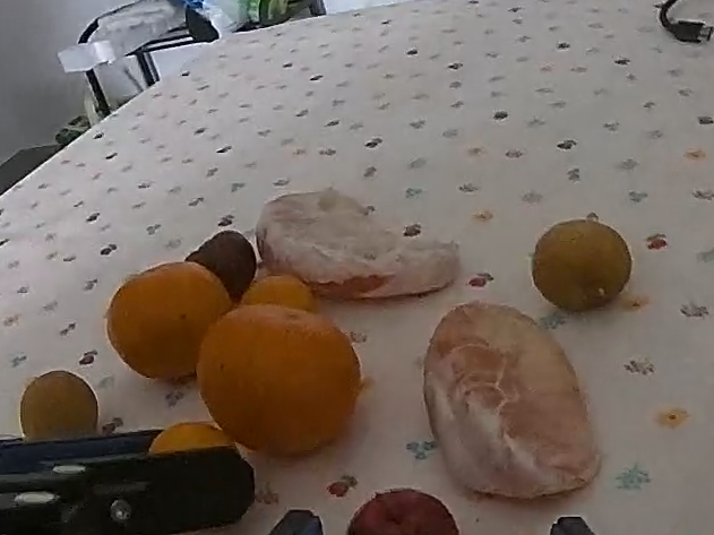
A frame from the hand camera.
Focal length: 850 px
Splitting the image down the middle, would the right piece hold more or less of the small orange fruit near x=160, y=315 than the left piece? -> less
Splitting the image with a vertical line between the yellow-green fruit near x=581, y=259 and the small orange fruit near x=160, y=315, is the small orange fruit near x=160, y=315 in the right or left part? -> left
